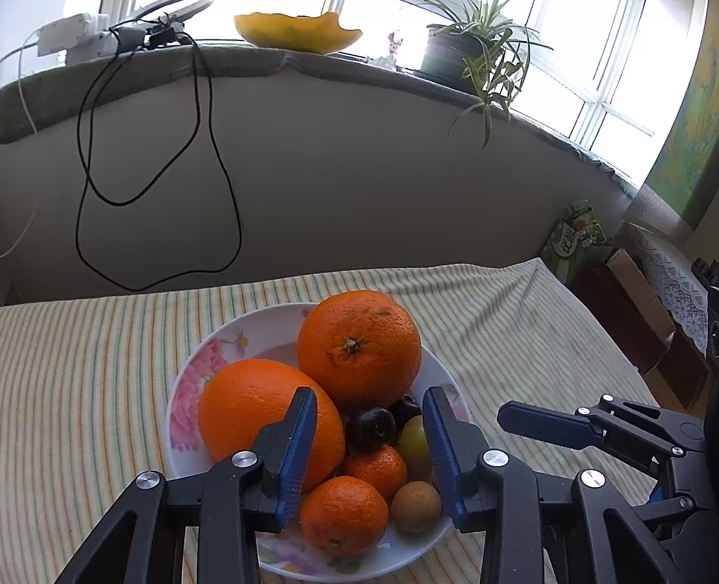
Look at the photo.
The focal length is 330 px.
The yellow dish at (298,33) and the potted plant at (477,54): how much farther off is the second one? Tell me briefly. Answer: Just about 5.0cm.
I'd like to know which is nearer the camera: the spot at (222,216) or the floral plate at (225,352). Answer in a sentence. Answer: It looks like the floral plate at (225,352) is nearer.
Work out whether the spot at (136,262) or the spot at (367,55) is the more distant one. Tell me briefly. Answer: The spot at (367,55), I'd say.
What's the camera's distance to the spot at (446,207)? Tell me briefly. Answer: 58.9cm, roughly.
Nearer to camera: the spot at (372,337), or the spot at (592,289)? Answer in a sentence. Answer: The spot at (372,337) is nearer.
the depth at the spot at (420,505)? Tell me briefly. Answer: Roughly 13.1cm from the viewpoint.
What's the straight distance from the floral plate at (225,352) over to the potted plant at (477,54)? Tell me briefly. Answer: Just about 49.6cm.
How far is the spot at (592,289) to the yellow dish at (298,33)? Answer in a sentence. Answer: I'd say 84.3cm.
